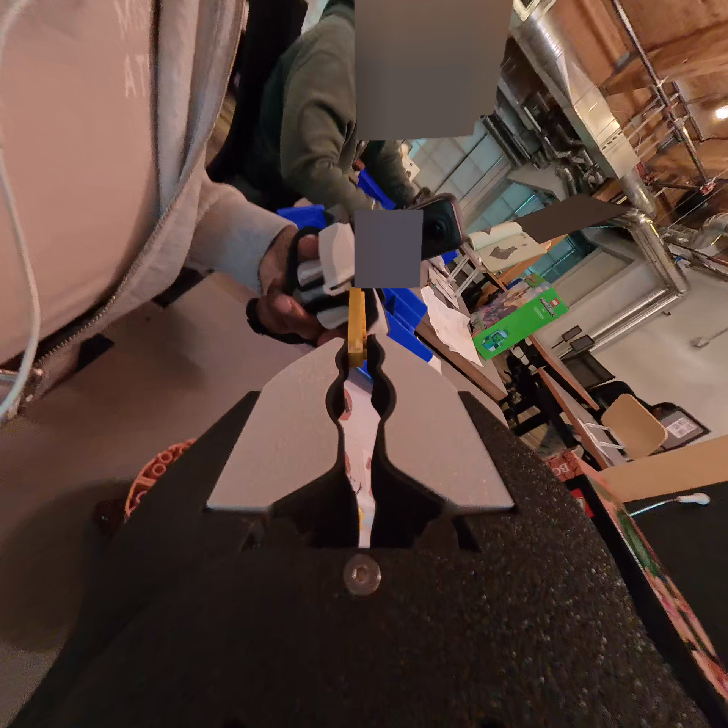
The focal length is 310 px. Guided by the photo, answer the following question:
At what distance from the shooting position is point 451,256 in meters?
1.62

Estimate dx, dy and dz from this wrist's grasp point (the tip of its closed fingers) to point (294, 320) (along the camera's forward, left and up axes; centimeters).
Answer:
(9.2, 5.2, 2.3)

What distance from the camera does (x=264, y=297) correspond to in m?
0.26

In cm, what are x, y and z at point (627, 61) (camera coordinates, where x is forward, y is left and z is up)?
(356.3, -307.2, 353.2)

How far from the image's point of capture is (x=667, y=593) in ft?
0.68

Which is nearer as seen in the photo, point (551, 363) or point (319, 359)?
point (319, 359)

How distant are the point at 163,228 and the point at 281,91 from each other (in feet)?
2.59

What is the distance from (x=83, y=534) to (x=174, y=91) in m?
0.26

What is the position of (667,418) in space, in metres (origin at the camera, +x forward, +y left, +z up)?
(2.462, -2.450, -0.439)

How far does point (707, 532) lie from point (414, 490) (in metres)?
0.40

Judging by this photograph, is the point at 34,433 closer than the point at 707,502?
Yes

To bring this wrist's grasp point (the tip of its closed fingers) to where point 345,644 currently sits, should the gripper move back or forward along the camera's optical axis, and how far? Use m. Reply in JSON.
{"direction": "back", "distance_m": 0.101}

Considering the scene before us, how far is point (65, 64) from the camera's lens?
0.12 metres

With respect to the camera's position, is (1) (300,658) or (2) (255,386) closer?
(1) (300,658)

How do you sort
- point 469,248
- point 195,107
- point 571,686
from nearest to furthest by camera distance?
1. point 571,686
2. point 195,107
3. point 469,248

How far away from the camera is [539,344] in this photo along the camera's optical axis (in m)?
2.40

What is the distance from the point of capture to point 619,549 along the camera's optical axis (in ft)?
0.72

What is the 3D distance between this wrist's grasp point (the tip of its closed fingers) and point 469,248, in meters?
1.19

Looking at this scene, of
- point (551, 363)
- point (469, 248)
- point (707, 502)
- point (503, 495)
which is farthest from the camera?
point (551, 363)

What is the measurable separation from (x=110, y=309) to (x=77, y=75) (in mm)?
115

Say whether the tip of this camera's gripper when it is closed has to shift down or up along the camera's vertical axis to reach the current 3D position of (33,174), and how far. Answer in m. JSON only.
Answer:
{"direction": "up", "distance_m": 0.065}

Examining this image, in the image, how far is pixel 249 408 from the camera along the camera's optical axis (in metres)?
0.09

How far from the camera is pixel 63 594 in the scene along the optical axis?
15.8cm

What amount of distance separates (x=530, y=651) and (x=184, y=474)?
0.07m

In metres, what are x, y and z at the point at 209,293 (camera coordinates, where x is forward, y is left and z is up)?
(0.367, 0.186, 0.085)

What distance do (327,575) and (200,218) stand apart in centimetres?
31.4

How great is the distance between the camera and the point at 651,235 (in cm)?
409.5
